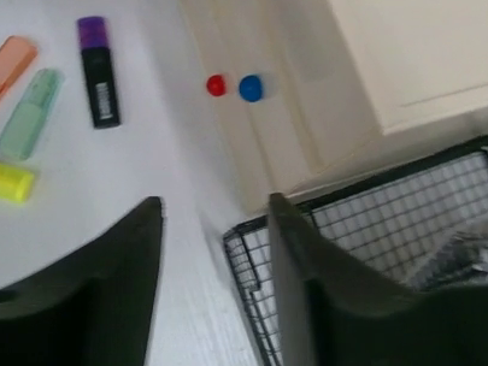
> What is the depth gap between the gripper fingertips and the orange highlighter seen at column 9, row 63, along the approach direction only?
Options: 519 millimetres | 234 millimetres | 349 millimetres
234 millimetres
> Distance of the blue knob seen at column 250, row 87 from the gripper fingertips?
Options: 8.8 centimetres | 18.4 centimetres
18.4 centimetres
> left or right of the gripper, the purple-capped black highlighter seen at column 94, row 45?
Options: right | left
left
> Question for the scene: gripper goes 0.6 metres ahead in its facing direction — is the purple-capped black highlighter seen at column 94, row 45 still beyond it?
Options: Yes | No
No
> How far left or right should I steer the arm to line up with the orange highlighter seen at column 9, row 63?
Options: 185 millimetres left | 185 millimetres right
185 millimetres left
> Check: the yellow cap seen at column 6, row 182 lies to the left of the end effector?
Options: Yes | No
Yes
